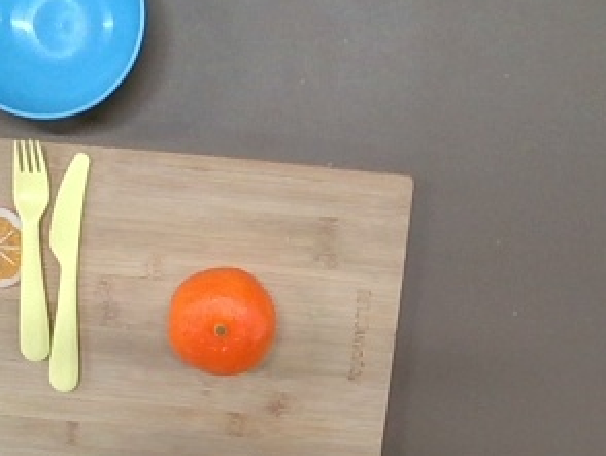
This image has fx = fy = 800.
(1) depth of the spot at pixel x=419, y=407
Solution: About 59.8 centimetres
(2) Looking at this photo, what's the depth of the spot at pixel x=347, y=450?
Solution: About 58.7 centimetres
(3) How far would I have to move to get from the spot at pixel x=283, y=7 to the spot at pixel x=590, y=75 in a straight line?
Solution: About 22.1 centimetres
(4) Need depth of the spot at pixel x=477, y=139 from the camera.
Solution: About 58.5 centimetres
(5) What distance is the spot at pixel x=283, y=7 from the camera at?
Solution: About 57.2 centimetres
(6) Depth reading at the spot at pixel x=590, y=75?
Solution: About 58.4 centimetres
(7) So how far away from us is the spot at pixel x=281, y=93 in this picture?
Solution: About 57.7 centimetres
